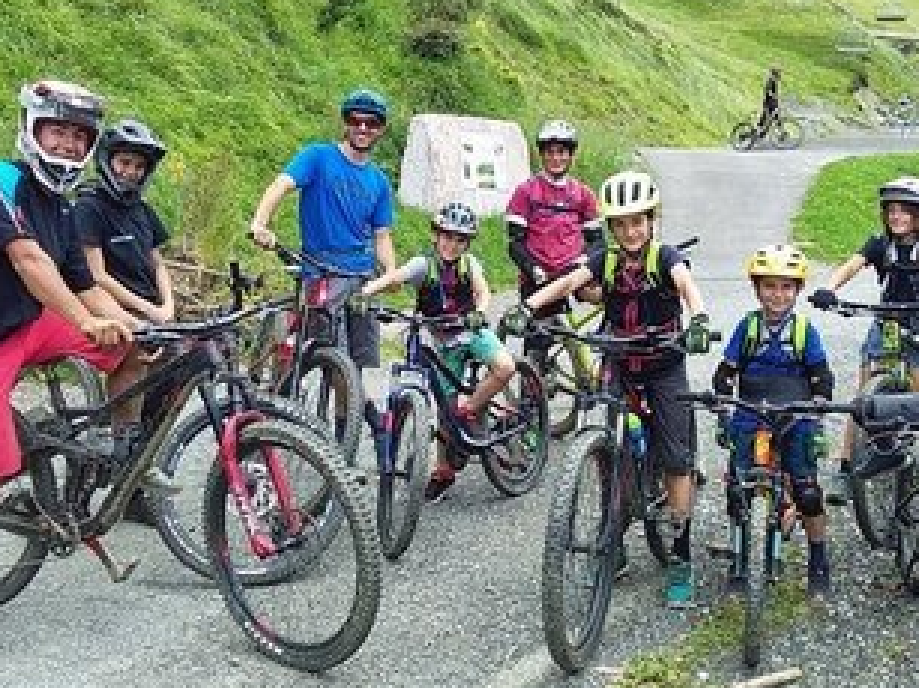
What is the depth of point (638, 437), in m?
6.271
